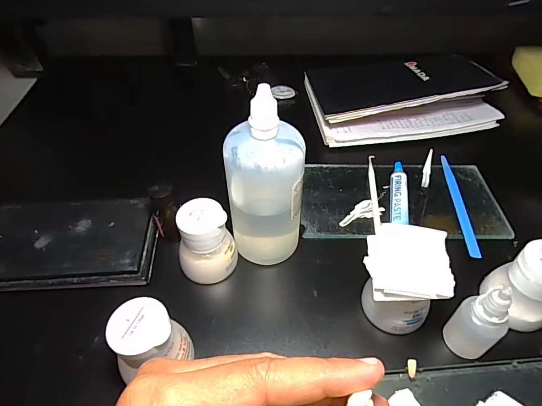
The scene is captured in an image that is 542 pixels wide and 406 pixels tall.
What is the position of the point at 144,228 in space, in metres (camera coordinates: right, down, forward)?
(-0.115, 0.023, 0.330)

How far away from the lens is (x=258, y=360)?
0.457 ft

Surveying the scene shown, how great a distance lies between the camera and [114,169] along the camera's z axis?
638mm

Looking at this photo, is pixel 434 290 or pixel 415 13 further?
pixel 415 13

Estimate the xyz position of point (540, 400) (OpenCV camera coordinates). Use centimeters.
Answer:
(18.3, 13.4, 24.4)

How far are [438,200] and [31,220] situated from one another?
391 mm

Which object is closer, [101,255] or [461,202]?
[101,255]

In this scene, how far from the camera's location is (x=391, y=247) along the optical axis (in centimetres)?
25.9

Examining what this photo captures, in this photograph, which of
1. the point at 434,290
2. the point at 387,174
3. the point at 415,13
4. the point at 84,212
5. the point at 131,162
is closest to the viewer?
the point at 434,290

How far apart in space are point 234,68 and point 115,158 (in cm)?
26.8

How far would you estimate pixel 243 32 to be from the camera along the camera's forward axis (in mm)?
590

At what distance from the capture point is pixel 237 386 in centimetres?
13.0

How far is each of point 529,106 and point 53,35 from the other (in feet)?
2.274

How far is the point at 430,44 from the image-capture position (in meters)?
0.586

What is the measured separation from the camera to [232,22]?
57.9cm

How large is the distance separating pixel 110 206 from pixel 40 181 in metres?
0.253

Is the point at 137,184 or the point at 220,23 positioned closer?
the point at 220,23

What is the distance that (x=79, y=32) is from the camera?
55.7cm

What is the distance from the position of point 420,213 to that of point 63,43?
568 mm

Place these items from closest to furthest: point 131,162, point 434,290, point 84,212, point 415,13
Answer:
point 434,290 → point 84,212 → point 415,13 → point 131,162

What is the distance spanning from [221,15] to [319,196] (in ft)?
1.208

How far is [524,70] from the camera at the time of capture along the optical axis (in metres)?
0.508

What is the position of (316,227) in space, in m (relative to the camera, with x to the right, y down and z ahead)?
(0.044, 0.024, 0.349)
